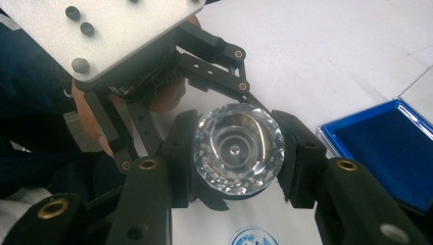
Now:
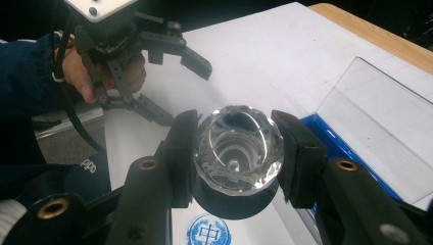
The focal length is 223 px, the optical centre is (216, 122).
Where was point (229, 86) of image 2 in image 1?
[275, 63]
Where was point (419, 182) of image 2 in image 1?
out of view
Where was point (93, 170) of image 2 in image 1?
hidden
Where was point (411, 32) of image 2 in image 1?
out of view
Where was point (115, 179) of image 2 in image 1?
hidden
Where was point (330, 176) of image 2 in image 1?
on the gripper
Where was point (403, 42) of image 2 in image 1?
out of view
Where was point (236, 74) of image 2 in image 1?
[284, 48]
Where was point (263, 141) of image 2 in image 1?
moved
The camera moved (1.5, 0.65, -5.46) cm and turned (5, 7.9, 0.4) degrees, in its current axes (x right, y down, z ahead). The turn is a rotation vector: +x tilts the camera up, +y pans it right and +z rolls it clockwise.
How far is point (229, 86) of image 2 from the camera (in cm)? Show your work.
Same point in image 1: (275, 63)
Lens distortion: small
Without the rotation = (275, 63) rotated by (-5, -7.9, -0.4) degrees = (242, 84)
Parallax in x = 242 - 229 = 13 px
Pixels from centre = 242 - 216 = 26 px
Depth = (focal length * move right - pixels from centre * move ahead) / parallax = (223 * 1.5 - 26 * (-5.46)) / 13 = (334.5 - (-141.96)) / 13 = 476.46 / 13 = 36.7 cm
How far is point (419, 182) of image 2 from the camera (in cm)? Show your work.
Same point in image 1: out of view, so can't triangulate
Depth by eye ≈ 23.9 cm
